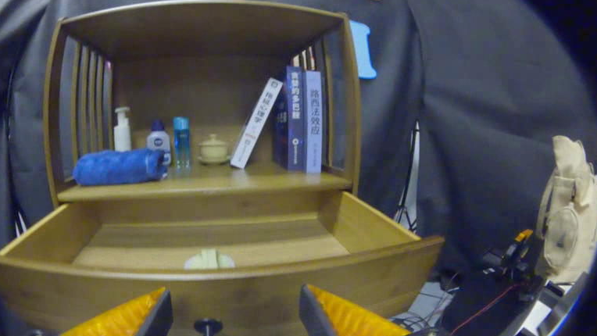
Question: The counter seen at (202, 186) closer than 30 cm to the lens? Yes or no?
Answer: No.

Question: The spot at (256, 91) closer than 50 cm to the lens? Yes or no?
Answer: No.

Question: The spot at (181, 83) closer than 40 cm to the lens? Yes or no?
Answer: No.

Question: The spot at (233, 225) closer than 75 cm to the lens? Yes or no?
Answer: Yes.

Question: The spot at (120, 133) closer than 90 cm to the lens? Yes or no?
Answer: Yes.

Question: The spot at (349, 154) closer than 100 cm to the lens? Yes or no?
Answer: Yes.

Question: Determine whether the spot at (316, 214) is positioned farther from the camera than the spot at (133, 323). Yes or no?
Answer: Yes.

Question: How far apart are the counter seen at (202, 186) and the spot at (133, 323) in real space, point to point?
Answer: 34 cm.

